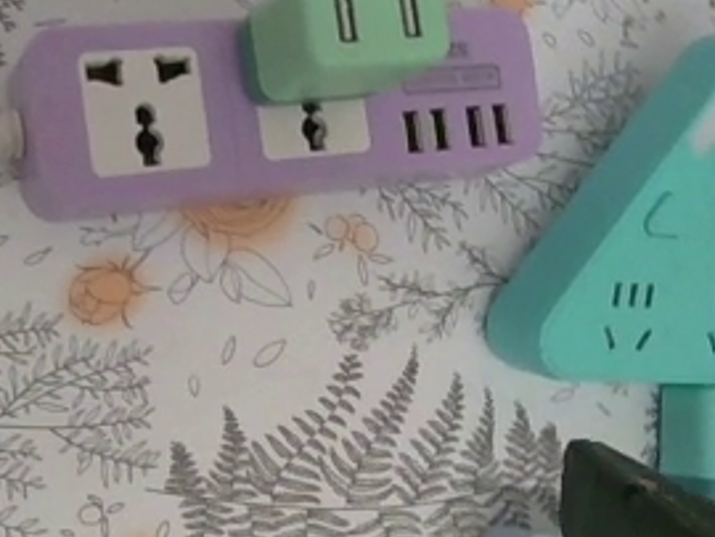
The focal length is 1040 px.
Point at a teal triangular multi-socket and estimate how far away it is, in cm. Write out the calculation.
Pixel: (705, 260)
Opposite edges: (688, 48), (688, 382)
Span in pixels = 382 − 48 = 334 px
True span ≈ 11.3 cm
Depth = focal length × true span / span in pixels = 1040 × 11.3 / 334 = 35.2 cm
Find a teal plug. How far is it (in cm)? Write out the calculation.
Pixel: (348, 33)
Opposite edges: (244, 43), (447, 21)
Span in pixels = √((447 − 244)² + (43 − 21)²) = 204 px
True span ≈ 5.4 cm
Depth = focal length × true span / span in pixels = 1040 × 5.4 / 204 = 27.5 cm
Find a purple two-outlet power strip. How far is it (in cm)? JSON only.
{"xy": [141, 120], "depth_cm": 28.6}
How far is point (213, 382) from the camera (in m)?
0.32
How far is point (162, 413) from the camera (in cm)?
31.5
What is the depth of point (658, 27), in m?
0.38
